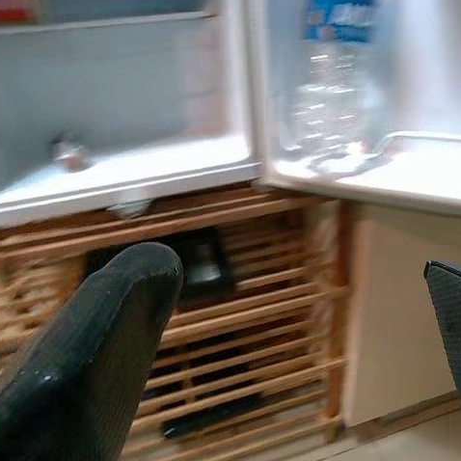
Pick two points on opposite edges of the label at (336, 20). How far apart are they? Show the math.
True size ≈ 5.9 cm
Endpoints: (307, 20), (373, 20)
Apparent size = 373 - 307 = 66 px
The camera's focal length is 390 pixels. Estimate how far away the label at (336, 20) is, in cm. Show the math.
Distance = focal length · true size / apparent size = 390 · 5.9 / 66 = 34.9 cm
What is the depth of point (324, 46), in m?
0.348
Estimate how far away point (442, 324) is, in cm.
9.5
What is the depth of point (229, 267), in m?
0.672
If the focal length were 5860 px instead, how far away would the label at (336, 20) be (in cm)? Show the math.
Distance = focal length · true size / apparent size = 5860 · 5.9 / 66 = 523.8 cm
